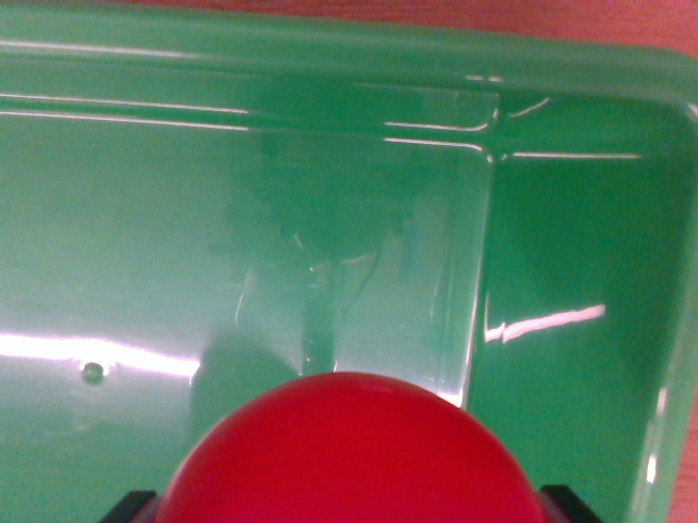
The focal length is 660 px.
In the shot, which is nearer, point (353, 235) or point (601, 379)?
point (601, 379)

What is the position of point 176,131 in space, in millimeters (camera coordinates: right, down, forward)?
(-72, -56, 272)

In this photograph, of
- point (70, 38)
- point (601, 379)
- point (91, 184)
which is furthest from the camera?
point (91, 184)

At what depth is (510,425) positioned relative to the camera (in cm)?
26.8

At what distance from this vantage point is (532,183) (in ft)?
0.82

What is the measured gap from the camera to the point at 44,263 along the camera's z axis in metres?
0.29

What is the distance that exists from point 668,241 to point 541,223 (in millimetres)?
73

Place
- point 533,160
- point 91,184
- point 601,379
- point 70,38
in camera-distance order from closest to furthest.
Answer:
point 70,38
point 601,379
point 533,160
point 91,184

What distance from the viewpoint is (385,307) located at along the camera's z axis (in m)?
0.30

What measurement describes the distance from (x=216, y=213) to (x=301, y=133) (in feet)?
0.16

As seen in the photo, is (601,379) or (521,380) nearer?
(601,379)

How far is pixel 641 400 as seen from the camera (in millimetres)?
184

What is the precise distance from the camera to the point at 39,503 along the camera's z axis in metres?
0.32

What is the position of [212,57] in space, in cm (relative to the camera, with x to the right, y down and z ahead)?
(-3.0, -4.5, 14.2)

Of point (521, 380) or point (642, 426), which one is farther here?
point (521, 380)

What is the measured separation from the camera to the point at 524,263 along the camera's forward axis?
258 millimetres

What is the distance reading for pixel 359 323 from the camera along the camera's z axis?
0.30 m

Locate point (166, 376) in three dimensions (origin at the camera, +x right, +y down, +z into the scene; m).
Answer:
(-0.085, 0.049, 0.305)

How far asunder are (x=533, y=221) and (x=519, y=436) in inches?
3.29

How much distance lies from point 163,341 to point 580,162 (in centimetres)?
19.1

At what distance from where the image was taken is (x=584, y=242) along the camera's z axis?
214 mm

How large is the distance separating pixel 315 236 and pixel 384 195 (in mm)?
35

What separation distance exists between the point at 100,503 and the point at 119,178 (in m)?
0.16
